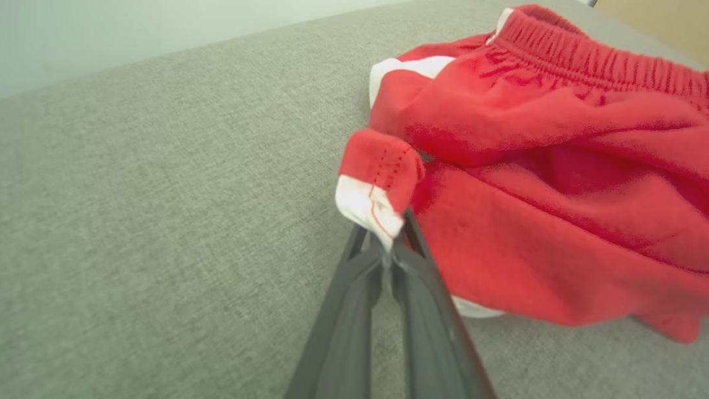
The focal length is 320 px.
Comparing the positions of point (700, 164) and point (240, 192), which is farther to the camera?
point (240, 192)

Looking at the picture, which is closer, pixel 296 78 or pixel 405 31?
pixel 296 78

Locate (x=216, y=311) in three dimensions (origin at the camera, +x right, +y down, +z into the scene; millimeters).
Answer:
(-45, 37, 105)

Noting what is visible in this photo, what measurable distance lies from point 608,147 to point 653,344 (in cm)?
9.2

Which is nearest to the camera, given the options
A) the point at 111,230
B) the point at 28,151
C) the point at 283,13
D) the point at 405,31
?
the point at 111,230

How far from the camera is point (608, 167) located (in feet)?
0.33

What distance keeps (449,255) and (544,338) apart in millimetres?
55

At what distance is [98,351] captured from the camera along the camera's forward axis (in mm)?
94

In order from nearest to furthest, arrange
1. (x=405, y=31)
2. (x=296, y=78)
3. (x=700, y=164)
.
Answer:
(x=700, y=164) → (x=296, y=78) → (x=405, y=31)

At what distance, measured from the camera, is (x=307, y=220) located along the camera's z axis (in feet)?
0.43

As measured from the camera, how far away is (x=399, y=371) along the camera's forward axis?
10.1 cm

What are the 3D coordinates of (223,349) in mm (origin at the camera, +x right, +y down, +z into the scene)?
(-40, 46, 98)

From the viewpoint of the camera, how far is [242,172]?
0.476 feet

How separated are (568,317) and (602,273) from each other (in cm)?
1.7

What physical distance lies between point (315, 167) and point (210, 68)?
0.11m

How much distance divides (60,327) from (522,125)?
6.26 inches

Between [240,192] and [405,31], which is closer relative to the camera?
[240,192]

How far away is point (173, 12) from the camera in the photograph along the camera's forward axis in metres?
0.35

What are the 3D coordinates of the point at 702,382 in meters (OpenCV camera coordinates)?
(0.142, 0.075, 0.112)

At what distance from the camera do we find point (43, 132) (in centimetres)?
15.1

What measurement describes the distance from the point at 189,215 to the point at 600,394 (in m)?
0.17

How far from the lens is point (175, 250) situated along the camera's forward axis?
11.7 centimetres

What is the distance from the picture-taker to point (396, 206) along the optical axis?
0.09m
